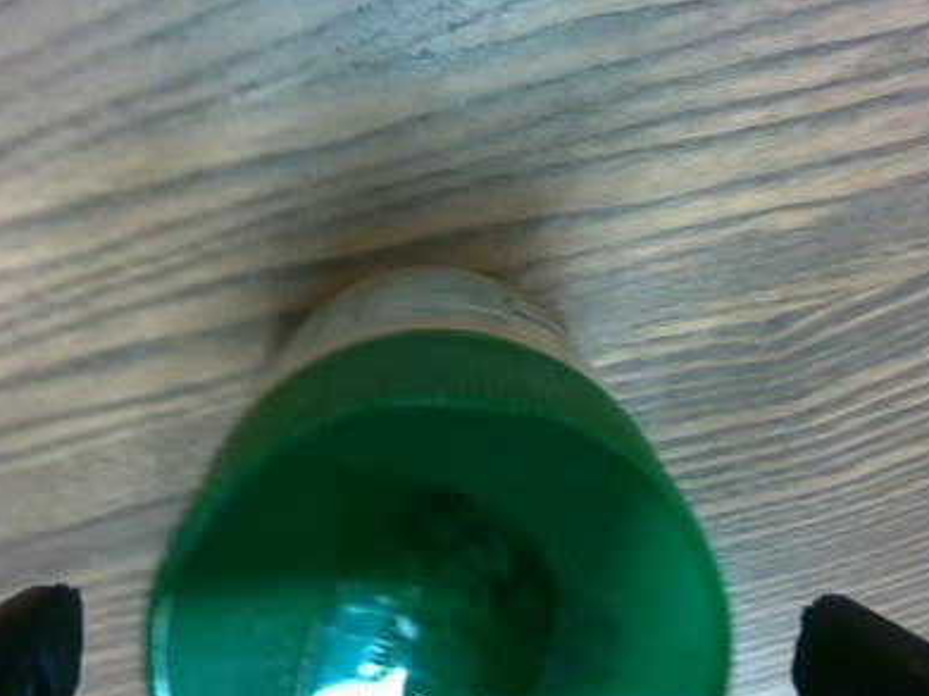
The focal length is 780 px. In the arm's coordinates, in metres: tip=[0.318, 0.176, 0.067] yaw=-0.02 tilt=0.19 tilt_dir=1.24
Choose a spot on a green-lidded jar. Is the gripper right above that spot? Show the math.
Green-lidded jar: at (437, 613)
Going straight down, the gripper lands at: (442, 631)
Offset right in the image ~ -0.002 m
Offset up in the image ~ 0.012 m
Image right, in the arm's axes = (cos(yaw), sin(yaw)) = (cos(-0.02), sin(-0.02)) = (1.000, -0.020)
Image up, in the arm's axes = (-sin(yaw), cos(yaw)) = (0.020, 1.000)
Move = offset right * image right + offset up * image up = -0.002 * (1.000, -0.020) + 0.012 * (0.020, 1.000) = (-0.002, 0.012) m
Target = tip + move = (0.318, 0.176) + (-0.002, 0.012) = (0.316, 0.188) m
Distance to move = sqrt((-0.002)**2 + 0.012**2) = 0.012 m
Lined up (within 0.02 m)? 0.012 < 0.02, so yes
